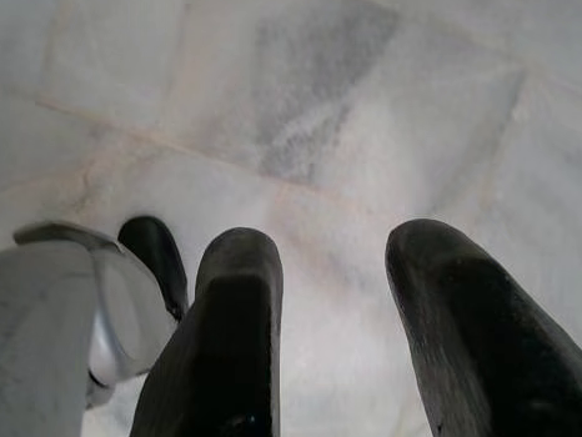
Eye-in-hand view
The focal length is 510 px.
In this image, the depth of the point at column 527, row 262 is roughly 68.8 cm.
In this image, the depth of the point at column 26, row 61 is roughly 59.5 cm.
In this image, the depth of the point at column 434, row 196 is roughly 66.4 cm.
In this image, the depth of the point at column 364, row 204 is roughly 65.3 cm.
